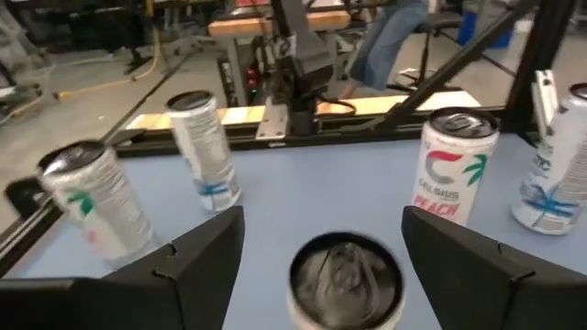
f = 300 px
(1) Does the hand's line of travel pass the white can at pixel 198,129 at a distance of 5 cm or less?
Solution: no
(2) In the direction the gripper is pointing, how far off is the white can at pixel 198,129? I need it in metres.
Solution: Roughly 0.233 m ahead of the tips.
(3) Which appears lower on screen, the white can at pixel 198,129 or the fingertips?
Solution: The fingertips are lower in the frame.
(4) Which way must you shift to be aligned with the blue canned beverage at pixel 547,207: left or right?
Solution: Right!
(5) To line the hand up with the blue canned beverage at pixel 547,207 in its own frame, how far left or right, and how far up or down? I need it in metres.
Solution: It's 0.254 m right and 0.090 m down.
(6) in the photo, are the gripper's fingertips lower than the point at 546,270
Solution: No.
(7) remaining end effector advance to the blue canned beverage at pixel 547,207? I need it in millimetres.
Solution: Estimated 181 mm.
